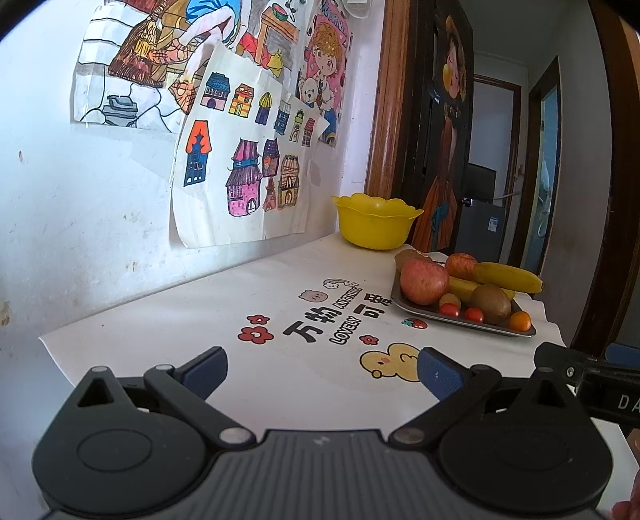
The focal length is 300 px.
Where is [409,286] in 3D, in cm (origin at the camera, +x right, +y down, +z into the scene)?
(11.5, 1.4, 38.0)

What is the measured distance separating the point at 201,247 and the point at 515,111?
2.856 metres

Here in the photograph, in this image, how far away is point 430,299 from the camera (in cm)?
36.7

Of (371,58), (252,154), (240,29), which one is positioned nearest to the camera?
(240,29)

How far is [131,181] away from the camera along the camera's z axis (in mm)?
233

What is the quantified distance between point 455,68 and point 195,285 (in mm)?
1503

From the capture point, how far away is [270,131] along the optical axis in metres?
0.417

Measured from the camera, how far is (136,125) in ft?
0.705

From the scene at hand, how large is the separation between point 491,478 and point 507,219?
276.0 centimetres

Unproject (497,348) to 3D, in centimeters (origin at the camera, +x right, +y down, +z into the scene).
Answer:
(19.4, 8.0, 27.9)

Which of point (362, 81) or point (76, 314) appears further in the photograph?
point (362, 81)

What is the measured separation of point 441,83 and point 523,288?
1102mm

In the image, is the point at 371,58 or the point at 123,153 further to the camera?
the point at 371,58

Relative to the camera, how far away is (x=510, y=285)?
340 millimetres

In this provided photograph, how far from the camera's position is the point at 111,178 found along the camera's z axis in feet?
0.689

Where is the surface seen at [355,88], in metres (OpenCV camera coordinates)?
(0.096, -0.540, 0.725)

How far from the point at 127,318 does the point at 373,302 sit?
286mm

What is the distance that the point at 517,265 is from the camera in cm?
217.1

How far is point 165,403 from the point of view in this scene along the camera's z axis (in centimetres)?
6.8

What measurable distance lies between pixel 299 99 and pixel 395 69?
0.404 metres

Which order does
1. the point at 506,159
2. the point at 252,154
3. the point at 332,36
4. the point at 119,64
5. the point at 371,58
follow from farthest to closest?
the point at 506,159 → the point at 371,58 → the point at 332,36 → the point at 252,154 → the point at 119,64

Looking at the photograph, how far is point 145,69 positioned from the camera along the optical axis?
0.195 meters
